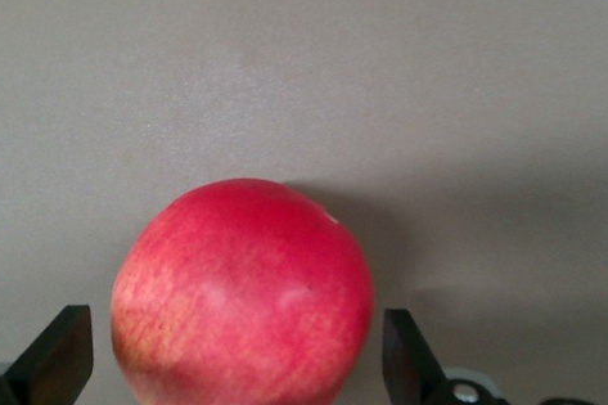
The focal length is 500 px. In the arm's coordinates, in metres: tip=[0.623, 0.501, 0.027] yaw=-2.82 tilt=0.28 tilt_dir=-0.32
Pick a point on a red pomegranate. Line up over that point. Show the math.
Red pomegranate: pixel (242, 306)
Where the gripper would land: (241, 320)
Gap right in the picture ≈ 0.013 m
Gap up in the picture ≈ 0.017 m
Picture right, in the arm's axes = (cos(yaw), sin(yaw)) = (cos(-2.82), sin(-2.82)) = (-0.949, -0.316)
Picture up, in the arm's axes = (-sin(yaw), cos(yaw)) = (0.316, -0.949)
Move = gap right · picture right + gap up · picture up = 0.013 · (-0.949, -0.316) + 0.017 · (0.316, -0.949) = (-0.007, -0.020) m
Goal = tip + move = (0.623, 0.501) + (-0.007, -0.020) = (0.616, 0.481) m
Distance to move = √((-0.007)² + (-0.020)²) = 0.021 m
Already lined up (within 0.02 m)? 0.021 ≥ 0.02, so no
